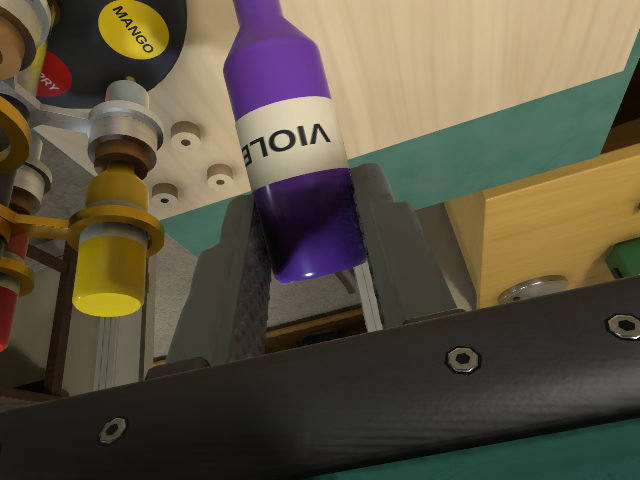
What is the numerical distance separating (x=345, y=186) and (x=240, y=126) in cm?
3.7

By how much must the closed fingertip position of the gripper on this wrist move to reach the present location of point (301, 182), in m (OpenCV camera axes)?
(-0.002, -0.004, -0.024)

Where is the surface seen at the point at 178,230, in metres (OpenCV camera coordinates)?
(-0.192, -0.013, 0.600)

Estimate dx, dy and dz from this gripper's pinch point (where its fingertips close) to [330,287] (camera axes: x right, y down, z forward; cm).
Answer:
(7.0, 31.1, 262.8)

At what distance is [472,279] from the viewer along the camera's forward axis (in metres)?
1.24

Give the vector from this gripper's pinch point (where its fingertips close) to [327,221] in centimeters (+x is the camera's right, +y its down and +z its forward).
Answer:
(0.6, 0.7, -2.3)

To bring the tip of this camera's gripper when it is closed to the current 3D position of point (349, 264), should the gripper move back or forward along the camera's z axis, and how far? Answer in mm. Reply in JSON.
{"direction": "back", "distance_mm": 21}

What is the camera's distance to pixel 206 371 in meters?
0.07

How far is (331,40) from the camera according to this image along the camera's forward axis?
0.38m

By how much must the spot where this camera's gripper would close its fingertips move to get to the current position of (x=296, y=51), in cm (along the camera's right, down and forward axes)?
(-0.3, -4.3, -2.3)

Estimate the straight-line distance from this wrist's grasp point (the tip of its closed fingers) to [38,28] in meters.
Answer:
0.16

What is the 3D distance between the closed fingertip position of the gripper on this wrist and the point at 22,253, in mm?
207

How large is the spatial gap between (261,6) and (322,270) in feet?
0.27

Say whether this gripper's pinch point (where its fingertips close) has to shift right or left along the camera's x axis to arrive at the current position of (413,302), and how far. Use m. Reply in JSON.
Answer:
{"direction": "right", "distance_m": 0.022}

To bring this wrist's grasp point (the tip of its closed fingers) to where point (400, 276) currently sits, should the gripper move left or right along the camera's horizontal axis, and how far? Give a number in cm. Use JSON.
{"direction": "right", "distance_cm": 2.0}

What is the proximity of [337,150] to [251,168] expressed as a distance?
27 mm

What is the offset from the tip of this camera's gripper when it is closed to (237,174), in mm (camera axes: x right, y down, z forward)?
(-91, -63, 353)

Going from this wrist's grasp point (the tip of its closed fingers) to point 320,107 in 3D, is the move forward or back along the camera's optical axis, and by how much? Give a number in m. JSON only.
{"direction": "back", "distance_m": 0.021}

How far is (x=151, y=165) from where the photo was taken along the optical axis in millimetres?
274

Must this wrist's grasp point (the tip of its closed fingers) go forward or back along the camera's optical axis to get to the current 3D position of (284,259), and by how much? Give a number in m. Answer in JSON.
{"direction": "back", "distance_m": 0.020}
